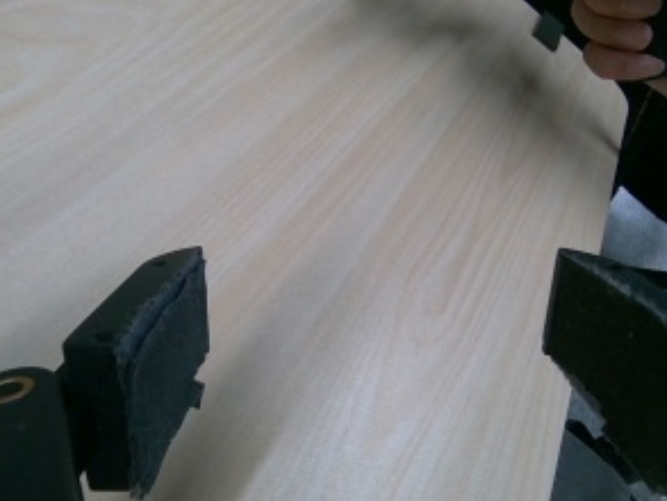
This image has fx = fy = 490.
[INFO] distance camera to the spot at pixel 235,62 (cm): 21
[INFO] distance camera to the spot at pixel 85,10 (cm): 18
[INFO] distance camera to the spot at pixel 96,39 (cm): 18
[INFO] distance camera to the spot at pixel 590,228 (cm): 27
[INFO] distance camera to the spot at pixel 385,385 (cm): 17
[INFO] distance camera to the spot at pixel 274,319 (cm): 16
